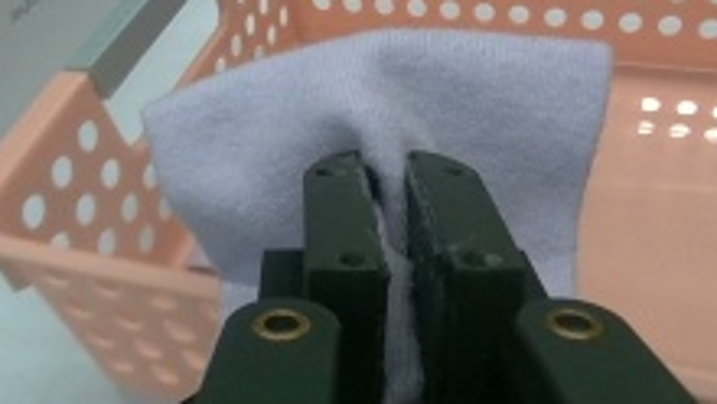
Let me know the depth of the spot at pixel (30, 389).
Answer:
Roughly 230 millimeters.
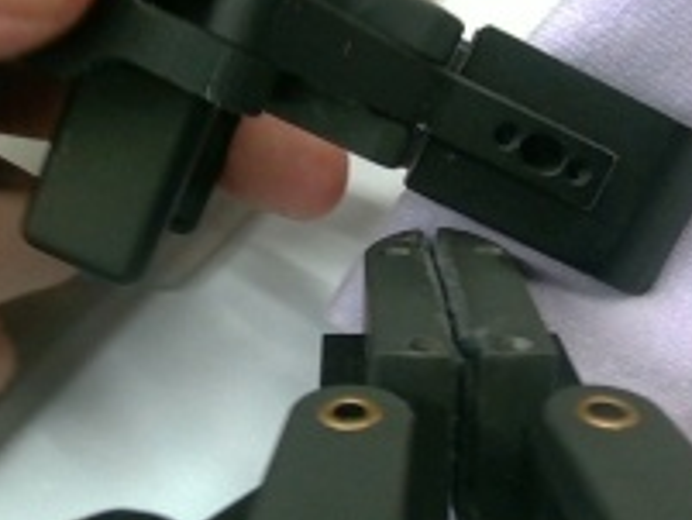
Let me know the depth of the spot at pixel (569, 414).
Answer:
Roughly 78 millimeters.
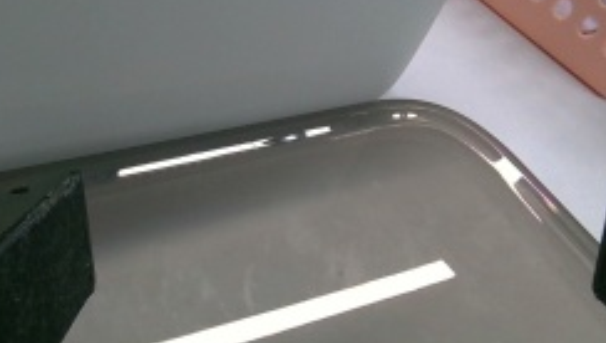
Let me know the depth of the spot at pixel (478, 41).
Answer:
Roughly 259 millimeters.
